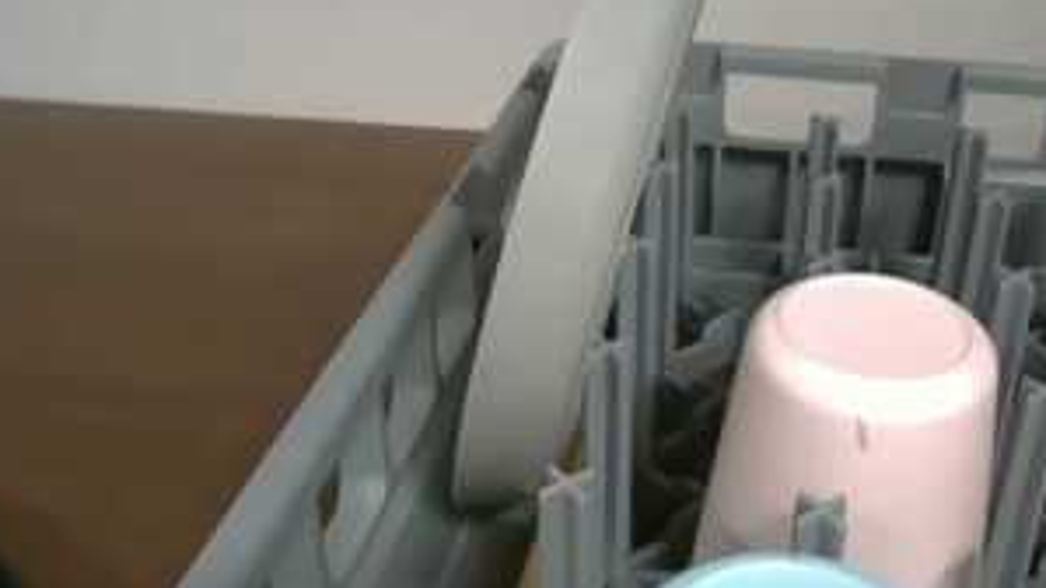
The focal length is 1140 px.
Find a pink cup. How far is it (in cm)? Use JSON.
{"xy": [858, 418], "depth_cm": 23.9}
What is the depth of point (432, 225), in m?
0.312
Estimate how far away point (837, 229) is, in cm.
49.9
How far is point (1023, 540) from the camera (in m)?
0.288
